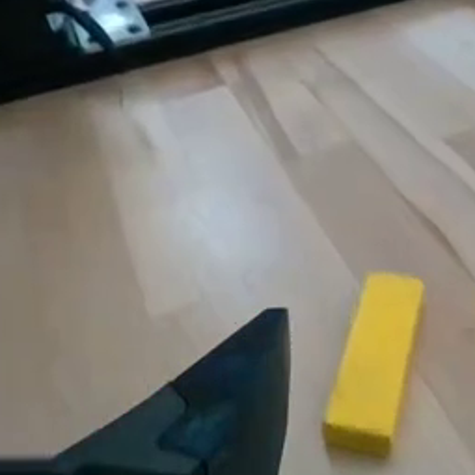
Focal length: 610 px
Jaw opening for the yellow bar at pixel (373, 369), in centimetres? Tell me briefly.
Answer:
roughly 2.5 centimetres
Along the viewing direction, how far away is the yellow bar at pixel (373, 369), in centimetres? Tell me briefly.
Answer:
23.2 centimetres, roughly.
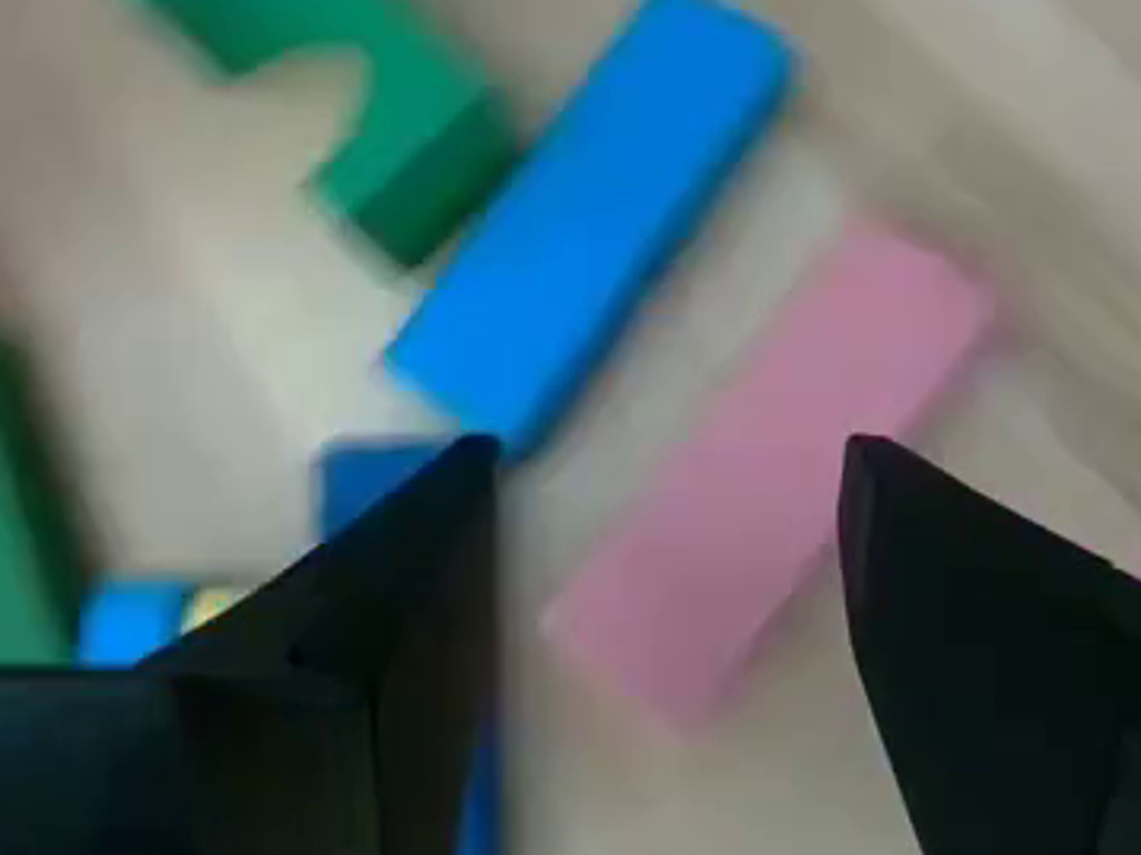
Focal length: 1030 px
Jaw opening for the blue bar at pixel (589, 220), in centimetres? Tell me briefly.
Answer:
roughly 2.6 centimetres
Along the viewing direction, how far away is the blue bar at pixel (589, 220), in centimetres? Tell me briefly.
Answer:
15.3 centimetres, roughly.
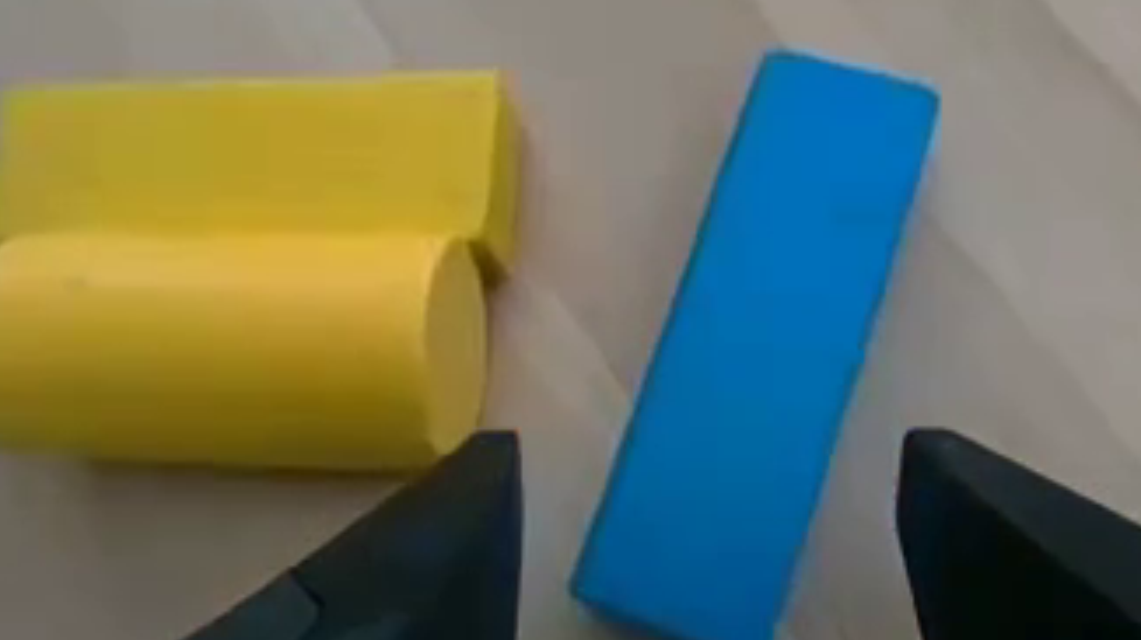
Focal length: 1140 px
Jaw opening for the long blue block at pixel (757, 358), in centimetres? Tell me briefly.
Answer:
roughly 2.4 centimetres
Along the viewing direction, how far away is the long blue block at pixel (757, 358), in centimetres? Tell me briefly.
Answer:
14.1 centimetres, roughly.
